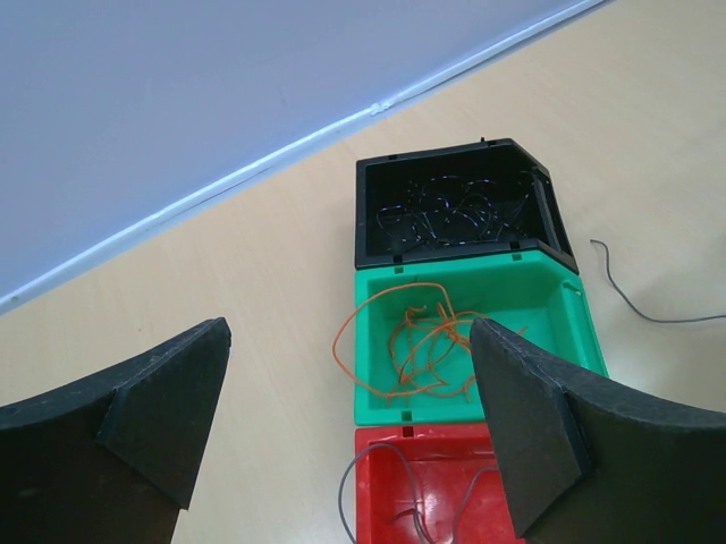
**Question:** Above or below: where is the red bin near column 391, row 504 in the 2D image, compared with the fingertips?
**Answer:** below

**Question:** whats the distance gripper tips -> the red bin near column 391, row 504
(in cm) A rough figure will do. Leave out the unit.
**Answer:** 22

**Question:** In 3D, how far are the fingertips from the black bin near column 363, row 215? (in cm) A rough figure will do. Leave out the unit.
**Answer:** 23

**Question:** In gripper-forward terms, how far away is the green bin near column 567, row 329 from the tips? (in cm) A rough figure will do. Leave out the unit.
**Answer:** 10

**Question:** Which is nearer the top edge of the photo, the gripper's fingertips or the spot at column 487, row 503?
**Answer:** the gripper's fingertips

